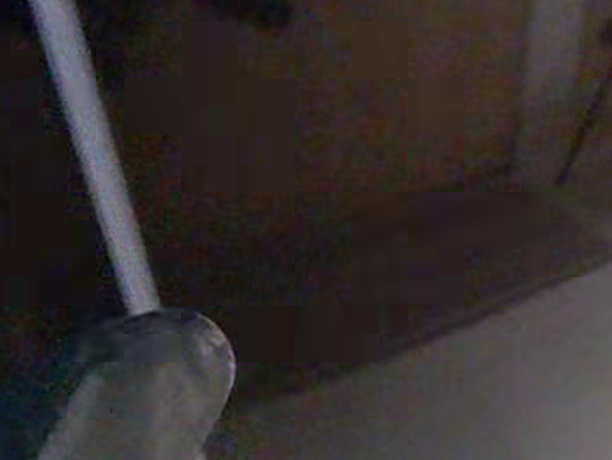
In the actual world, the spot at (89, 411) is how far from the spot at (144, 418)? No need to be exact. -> ~0.01 m.
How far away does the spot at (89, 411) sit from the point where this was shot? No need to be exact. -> ~0.07 m.
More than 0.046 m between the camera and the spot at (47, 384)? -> Yes.
